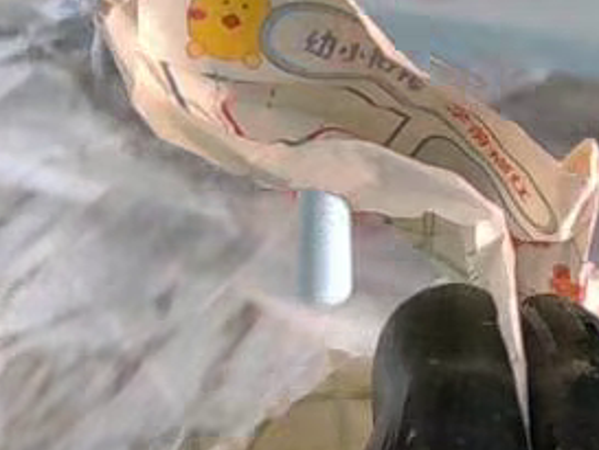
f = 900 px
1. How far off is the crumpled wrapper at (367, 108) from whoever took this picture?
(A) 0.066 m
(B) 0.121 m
(B)
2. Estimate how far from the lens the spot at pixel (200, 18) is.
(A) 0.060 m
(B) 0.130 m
(B)
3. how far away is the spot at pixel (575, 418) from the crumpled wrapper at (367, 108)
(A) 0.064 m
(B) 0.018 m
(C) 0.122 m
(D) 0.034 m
(A)
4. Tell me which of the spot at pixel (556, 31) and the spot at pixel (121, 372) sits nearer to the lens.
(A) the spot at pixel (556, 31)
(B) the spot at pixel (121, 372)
(A)
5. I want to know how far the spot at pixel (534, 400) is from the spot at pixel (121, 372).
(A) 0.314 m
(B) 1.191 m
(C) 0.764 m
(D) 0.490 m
(B)
